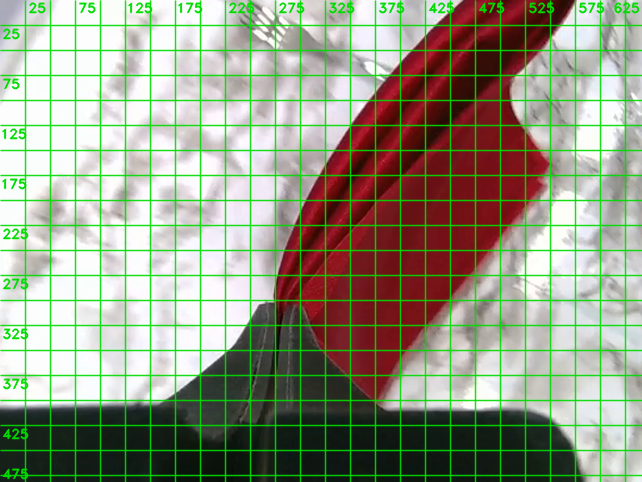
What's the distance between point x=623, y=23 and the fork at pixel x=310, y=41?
about 23.6 centimeters
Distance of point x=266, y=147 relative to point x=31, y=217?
about 19.0 centimeters
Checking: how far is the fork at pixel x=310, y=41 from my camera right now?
about 38.9 centimeters
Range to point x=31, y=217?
about 38.1 centimeters
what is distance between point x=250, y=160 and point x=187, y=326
about 13.3 centimeters
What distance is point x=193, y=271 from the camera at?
about 37.5 centimeters
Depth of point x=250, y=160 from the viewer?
about 38.2 centimeters
